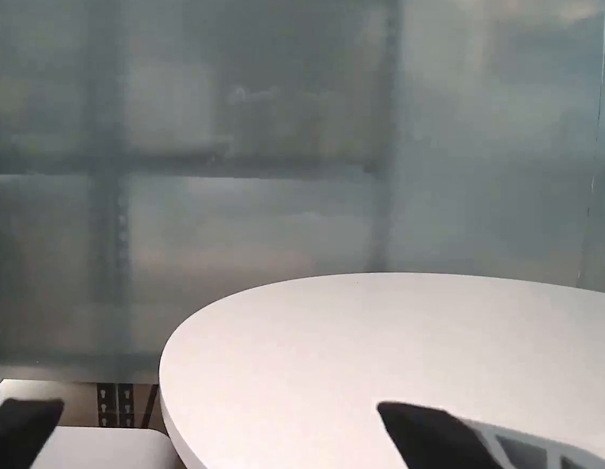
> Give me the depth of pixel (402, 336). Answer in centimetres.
The depth is 68.7 centimetres.
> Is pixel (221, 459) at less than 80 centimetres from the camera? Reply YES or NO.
YES
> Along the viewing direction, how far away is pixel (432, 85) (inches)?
It's about 43.8 inches away.
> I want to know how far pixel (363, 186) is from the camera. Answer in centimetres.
Approximately 112.7 centimetres.
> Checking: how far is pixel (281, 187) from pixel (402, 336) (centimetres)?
About 50.7 centimetres apart.
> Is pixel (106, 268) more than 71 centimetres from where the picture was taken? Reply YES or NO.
YES
